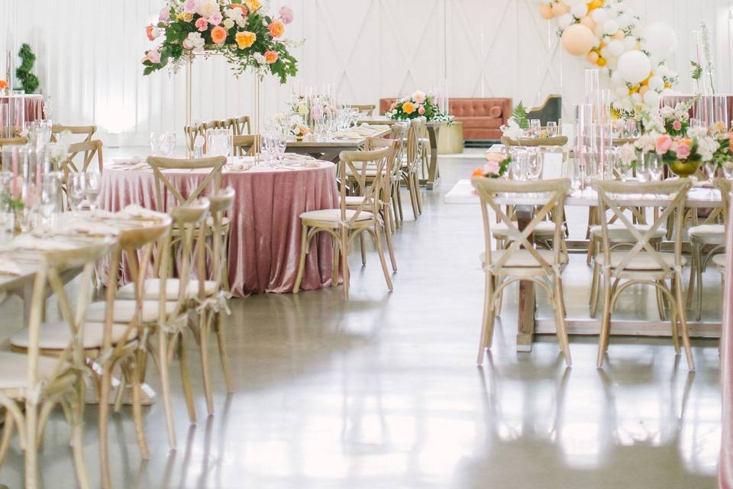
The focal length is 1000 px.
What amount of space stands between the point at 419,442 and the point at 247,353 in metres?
1.43

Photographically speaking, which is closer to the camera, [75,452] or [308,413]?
[75,452]

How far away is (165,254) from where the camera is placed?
3.52m

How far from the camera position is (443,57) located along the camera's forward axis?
58.4ft

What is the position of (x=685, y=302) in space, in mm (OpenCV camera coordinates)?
(1837, 337, 5754)

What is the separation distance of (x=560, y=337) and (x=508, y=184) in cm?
83

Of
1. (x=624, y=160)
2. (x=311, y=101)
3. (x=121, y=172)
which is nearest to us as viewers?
(x=624, y=160)

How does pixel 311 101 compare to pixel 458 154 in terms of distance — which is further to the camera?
pixel 458 154

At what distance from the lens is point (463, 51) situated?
17.8m

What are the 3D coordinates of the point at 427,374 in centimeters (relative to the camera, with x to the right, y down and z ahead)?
(27, 59, 452)

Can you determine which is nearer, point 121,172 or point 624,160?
point 624,160

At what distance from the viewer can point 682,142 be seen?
496 cm

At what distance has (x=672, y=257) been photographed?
15.5ft

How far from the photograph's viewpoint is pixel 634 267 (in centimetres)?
462

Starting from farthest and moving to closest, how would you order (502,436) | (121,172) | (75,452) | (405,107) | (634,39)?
(634,39) → (405,107) → (121,172) → (502,436) → (75,452)

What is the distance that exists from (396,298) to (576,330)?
1.32 metres

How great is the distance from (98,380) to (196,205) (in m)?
0.67

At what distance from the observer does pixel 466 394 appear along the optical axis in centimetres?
422

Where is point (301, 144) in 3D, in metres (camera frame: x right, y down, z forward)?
(-0.55, -0.85, 8.49)

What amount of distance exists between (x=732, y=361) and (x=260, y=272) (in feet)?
12.1

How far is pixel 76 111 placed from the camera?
56.1ft

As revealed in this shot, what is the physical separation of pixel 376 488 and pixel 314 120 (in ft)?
20.3

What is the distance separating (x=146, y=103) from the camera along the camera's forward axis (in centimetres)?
1769
